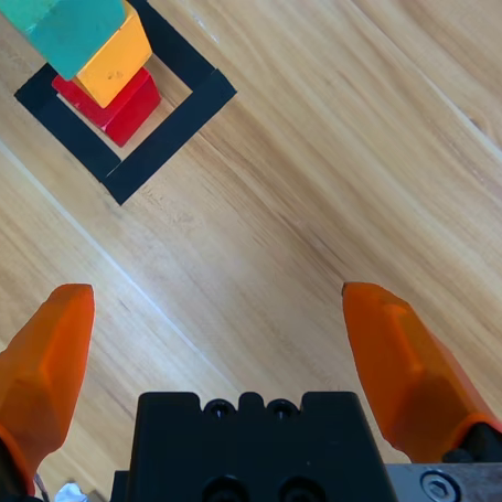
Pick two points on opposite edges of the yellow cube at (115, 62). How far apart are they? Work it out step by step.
True span ~ 4.2 cm
Edge pixels: (92, 97), (141, 24)
Span in pixels = sqrt((141 - 92)**2 + (97 - 24)**2) = 88 px
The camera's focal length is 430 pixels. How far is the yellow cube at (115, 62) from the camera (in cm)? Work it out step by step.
Depth = focal length * true span / span in pixels = 430 * 4.2 / 88 = 20.5 cm
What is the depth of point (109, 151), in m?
0.278
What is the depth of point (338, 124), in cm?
26.7
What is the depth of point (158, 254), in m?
0.277
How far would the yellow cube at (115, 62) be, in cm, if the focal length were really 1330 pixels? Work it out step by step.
Depth = focal length * true span / span in pixels = 1330 * 4.2 / 88 = 63.5 cm
